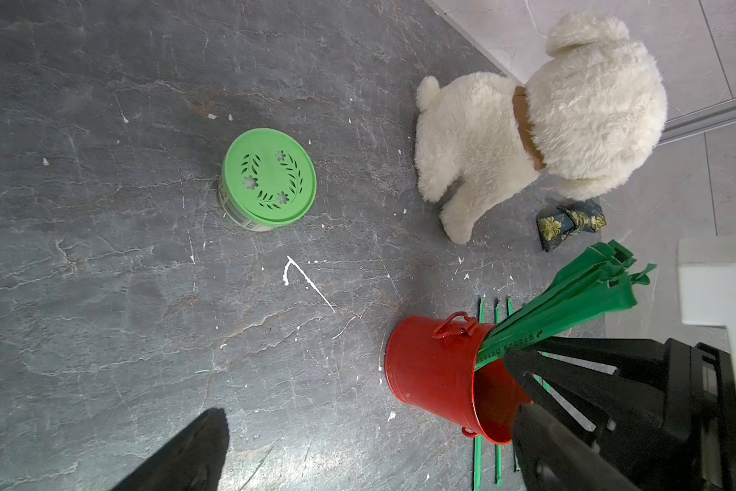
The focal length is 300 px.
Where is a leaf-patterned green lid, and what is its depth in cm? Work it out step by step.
Position in the image: (267, 174)
Endpoints: (220, 173), (316, 188)
Size in the image = √((316 − 220)² + (188 − 173)²) = 97 px
Physical size ≈ 6.9 cm
Depth = focal length × physical size ÷ size in the image = 300 × 6.9 ÷ 97 = 21.3 cm
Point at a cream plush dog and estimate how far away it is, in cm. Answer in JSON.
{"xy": [477, 140], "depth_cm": 31.9}
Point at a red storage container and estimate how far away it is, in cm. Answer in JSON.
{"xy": [427, 367], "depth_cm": 27.4}
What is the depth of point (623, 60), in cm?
24.2
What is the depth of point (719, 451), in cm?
13.3
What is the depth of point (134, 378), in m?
0.205
